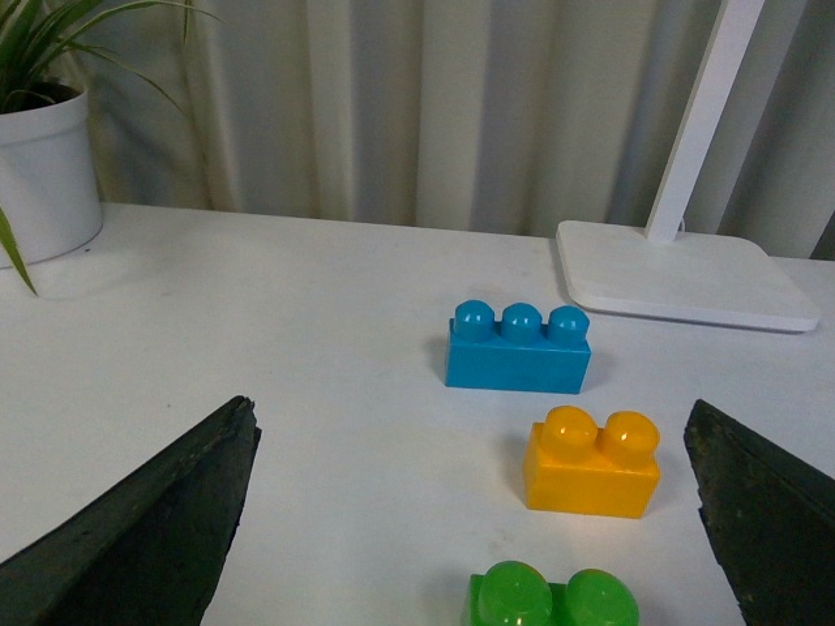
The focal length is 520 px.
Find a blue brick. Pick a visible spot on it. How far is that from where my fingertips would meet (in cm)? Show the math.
Where the fingertips would meet: at (469, 415), depth ≈ 10.2 cm
Blue brick: at (518, 347), depth ≈ 35.0 cm
Ahead = object depth − fingertip depth = 35.0 − 10.2 = 24.8 cm
Right of the fingertips ≈ 5.8 cm
Down from the fingertips ≈ 0.0 cm
Straight-line distance = √(ahead² + right² + down²) = √(24.8² + 5.8² + 0.0²) = 25.5 cm
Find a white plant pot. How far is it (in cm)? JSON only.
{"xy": [46, 171], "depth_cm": 45.4}
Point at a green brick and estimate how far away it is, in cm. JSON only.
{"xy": [548, 601], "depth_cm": 19.4}
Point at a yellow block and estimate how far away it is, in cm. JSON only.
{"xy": [594, 462], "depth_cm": 26.9}
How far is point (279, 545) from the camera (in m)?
0.267
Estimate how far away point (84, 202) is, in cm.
50.5
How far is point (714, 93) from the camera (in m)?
0.465
